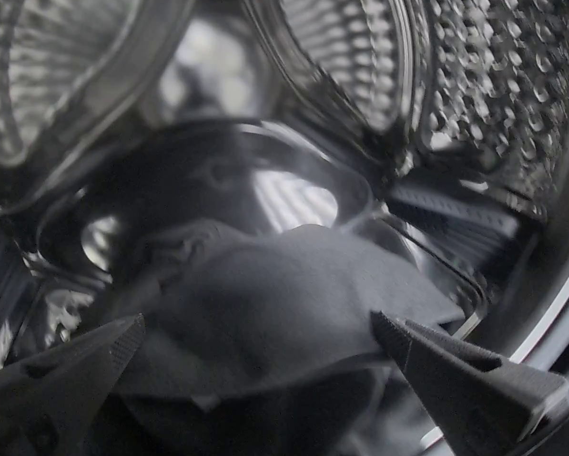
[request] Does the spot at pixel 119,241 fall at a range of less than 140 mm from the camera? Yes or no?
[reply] no
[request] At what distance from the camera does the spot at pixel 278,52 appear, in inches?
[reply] 6.0 in
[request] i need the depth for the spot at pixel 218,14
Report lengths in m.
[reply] 0.124 m
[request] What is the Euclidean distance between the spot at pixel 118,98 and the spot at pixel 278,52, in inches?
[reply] 4.7 in
